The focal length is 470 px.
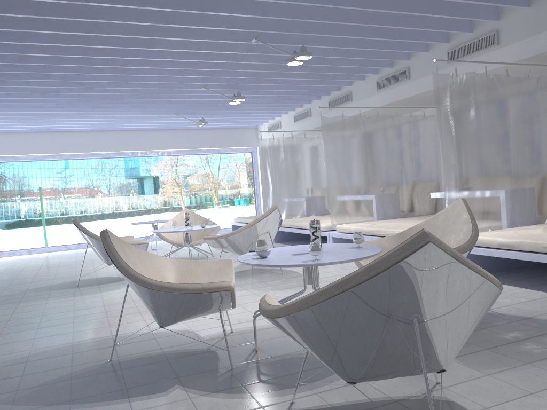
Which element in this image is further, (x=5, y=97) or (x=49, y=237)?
(x=49, y=237)

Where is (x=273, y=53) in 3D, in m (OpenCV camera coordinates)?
(0.00, -1.72, 5.37)

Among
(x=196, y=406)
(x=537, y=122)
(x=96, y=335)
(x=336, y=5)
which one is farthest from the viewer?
(x=537, y=122)

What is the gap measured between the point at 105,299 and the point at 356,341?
3.52 meters

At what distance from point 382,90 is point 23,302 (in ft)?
16.9

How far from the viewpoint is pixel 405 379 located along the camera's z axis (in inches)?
85.1

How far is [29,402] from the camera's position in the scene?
2212mm

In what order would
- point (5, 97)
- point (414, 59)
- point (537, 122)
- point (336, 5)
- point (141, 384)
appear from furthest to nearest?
point (5, 97)
point (414, 59)
point (537, 122)
point (336, 5)
point (141, 384)

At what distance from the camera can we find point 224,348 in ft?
9.16

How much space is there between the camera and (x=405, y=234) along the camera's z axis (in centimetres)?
358

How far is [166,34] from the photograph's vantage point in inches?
180

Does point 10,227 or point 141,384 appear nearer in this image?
point 141,384

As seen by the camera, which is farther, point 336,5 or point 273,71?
point 273,71

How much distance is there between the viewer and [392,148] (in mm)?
6731

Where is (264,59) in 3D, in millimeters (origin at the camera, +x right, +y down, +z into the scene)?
(-112, -1752, 5701)

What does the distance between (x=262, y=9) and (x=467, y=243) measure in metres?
2.69

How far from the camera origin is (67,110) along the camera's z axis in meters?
7.76

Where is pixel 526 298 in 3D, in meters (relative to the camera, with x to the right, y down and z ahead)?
(1.82, 0.67, 3.39)

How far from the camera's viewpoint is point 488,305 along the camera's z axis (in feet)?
5.34

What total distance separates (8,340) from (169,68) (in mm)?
3518

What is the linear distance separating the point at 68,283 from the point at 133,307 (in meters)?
2.00

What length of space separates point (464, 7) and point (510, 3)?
41 centimetres

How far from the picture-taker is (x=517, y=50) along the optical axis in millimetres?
4638
